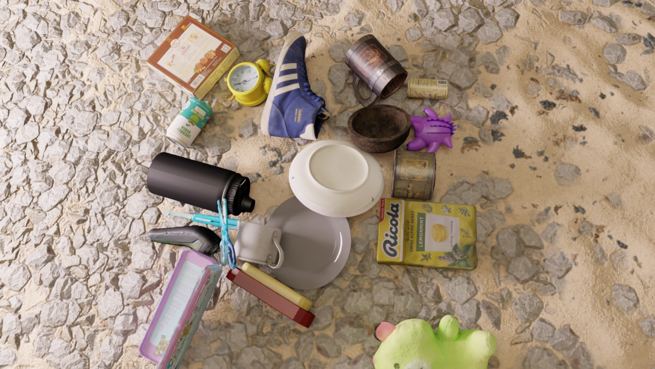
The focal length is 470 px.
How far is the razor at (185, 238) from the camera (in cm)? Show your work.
Edge pixels: (149, 231), (219, 248)
True size across the view ≈ 13.9 cm
Apparent size = √((219 - 149)² + (248 - 231)²) = 72 px
Distance = focal length · true size / apparent size = 470 · 13.9 / 72 = 90.7 cm
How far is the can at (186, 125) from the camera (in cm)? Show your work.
Edge pixels: (203, 101), (175, 143)
True size across the view ≈ 10.4 cm
Apparent size = √((203 - 175)² + (143 - 101)²) = 50 px
Distance = focal length · true size / apparent size = 470 · 10.4 / 50 = 97.8 cm
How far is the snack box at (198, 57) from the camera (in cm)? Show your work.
Edge pixels: (213, 31), (170, 82)
True size across the view ≈ 14.7 cm
Apparent size = √((213 - 170)² + (82 - 31)²) = 67 px
Distance = focal length · true size / apparent size = 470 · 14.7 / 67 = 103.1 cm
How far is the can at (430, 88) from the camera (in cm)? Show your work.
Edge pixels: (407, 87), (448, 90)
True size across the view ≈ 8.2 cm
Apparent size = √((448 - 407)² + (90 - 87)²) = 41 px
Distance = focal length · true size / apparent size = 470 · 8.2 / 41 = 94.0 cm
